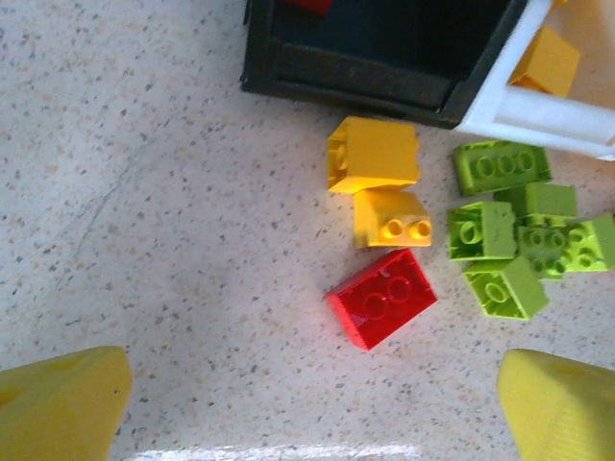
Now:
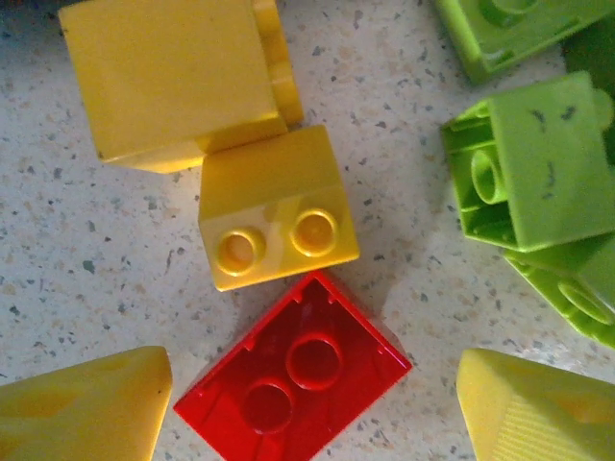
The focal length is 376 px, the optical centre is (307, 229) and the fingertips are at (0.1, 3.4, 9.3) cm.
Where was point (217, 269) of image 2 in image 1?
[382, 233]
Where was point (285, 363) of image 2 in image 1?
[387, 287]
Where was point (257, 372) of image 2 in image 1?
[373, 289]
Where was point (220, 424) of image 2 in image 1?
[353, 309]
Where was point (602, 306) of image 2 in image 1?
[505, 291]
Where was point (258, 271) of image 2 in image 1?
[397, 239]
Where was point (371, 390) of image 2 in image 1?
[417, 308]
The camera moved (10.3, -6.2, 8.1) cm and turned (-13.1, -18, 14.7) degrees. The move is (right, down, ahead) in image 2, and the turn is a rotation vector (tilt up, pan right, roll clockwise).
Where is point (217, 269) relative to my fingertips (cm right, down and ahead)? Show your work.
Same point in image 1: (382, 233)
Lens distortion: small
With the camera's turn undone = (382, 233) rotated by (13.1, 18, -14.7) degrees = (508, 101)
Shift in x = 508 − 217 = 291 px
Pixels from centre = 508 − 307 = 201 px
Depth = (focal length × move right − pixels from centre × move ahead) / shift = (376 × 10.3 − 201 × 8.1) / 291 = (3872.8 − 1628.1) / 291 = 2244.7 / 291 = 7.7 cm
Right of the camera = (x − centre x) × depth / focal length = (217 − 307) × 7.7 / 376 = -1.8 cm
Down from the camera = (y − centre y) × depth / focal length = (269 − 229) × 7.7 / 376 = 0.8 cm
From the fingertips = (right, down, depth) − fingertips = (-1.8, 0.8, 7.7) − (0.1, 3.4, 9.3) = (-1.9, -2.6, -1.6) cm
Between the fingers? no
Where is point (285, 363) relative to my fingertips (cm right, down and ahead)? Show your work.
Same point in image 1: (387, 287)
Lens distortion: small
With the camera's turn undone = (387, 287) rotated by (13.1, 18, -14.7) degrees = (526, 161)
Shift in x = 526 − 285 = 241 px
Pixels from centre = 526 − 307 = 219 px
Depth = (focal length × move right − pixels from centre × move ahead) / shift = (376 × 10.3 − 219 × 8.1) / 241 = (3872.8 − 1773.9) / 241 = 2098.9 / 241 = 8.7 cm
Right of the camera = (x − centre x) × depth / focal length = (285 − 307) × 8.7 / 376 = -0.5 cm
Down from the camera = (y − centre y) × depth / focal length = (363 − 229) × 8.7 / 376 = 3.1 cm
From the fingertips = (right, down, depth) − fingertips = (-0.5, 3.1, 8.7) − (0.1, 3.4, 9.3) = (-0.6, -0.3, -0.6) cm
Between the fingers? yes
